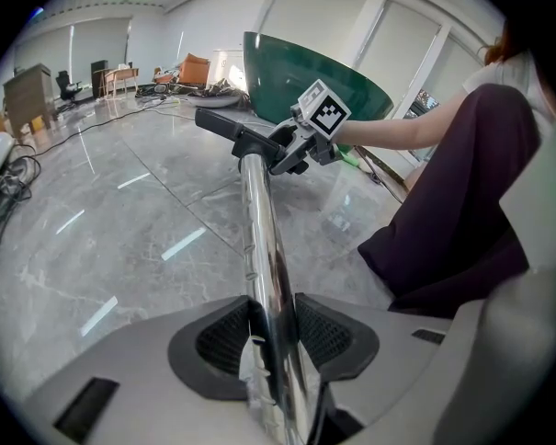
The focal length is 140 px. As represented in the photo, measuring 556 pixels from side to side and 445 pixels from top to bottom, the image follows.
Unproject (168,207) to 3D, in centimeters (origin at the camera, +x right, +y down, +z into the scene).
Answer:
(-19.8, -2.9, 21.2)

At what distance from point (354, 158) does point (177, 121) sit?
1.09 metres

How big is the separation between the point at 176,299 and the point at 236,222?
15.5cm

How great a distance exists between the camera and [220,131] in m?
0.21

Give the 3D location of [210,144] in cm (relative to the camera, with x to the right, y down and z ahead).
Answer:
(-22.2, -26.4, 40.7)

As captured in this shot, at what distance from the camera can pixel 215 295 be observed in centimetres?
15.8

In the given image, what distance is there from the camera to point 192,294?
5.79 inches

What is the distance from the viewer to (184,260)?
169 mm

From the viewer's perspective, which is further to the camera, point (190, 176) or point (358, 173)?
point (358, 173)

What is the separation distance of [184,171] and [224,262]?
0.25 m

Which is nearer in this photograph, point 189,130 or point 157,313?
point 157,313

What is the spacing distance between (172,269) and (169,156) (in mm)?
326

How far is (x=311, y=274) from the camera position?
228 mm

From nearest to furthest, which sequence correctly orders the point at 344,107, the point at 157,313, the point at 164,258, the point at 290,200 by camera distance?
the point at 157,313
the point at 164,258
the point at 344,107
the point at 290,200

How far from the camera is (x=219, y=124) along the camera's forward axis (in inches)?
8.13

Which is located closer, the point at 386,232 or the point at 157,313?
the point at 157,313

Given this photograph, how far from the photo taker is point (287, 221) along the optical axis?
0.29m

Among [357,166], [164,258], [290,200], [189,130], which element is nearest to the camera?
[164,258]

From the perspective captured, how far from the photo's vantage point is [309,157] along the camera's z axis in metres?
0.62

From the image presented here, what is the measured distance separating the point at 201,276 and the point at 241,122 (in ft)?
2.78

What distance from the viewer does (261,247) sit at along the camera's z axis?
0.12m

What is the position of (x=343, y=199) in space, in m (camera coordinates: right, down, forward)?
(0.229, -0.083, 0.463)

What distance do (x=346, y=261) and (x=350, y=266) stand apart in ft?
0.05
